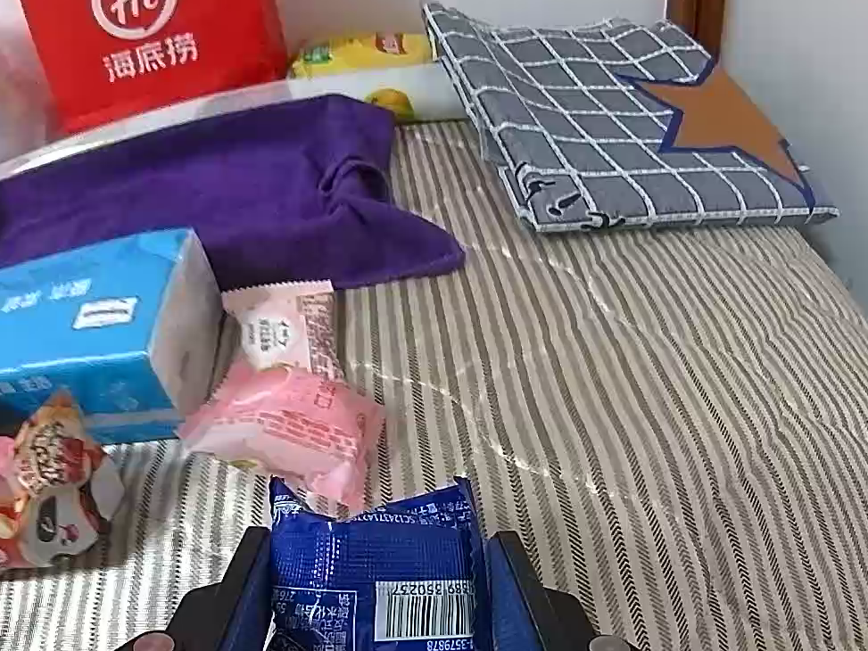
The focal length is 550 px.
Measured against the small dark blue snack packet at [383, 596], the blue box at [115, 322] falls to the left in the image.
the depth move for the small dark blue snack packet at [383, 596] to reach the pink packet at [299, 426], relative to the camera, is farther
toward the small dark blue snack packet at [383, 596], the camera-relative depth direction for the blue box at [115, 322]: closer
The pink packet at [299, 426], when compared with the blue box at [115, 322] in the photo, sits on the right.
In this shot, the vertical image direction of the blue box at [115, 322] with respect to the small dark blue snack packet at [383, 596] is up.
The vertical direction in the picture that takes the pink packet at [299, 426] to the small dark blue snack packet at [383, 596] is down.
